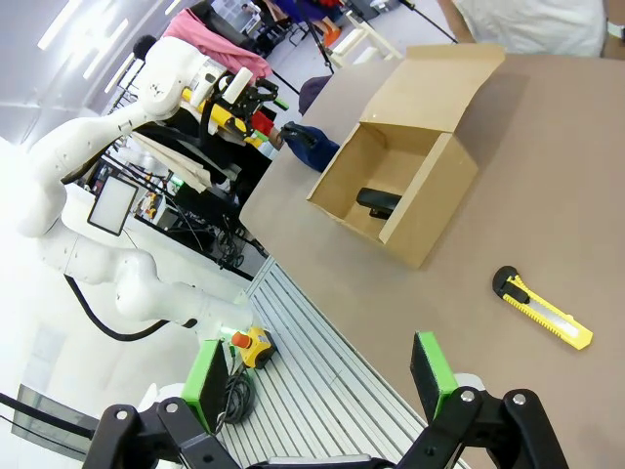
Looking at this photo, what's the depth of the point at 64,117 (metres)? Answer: About 4.285 m.
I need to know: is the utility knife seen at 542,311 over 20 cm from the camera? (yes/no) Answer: Yes.
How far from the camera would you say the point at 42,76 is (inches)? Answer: About 100.0 in.
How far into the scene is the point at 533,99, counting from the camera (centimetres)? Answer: About 44.9 cm.
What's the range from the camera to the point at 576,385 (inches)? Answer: About 10.3 in.
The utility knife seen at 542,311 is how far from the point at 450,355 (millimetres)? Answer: About 125 mm.
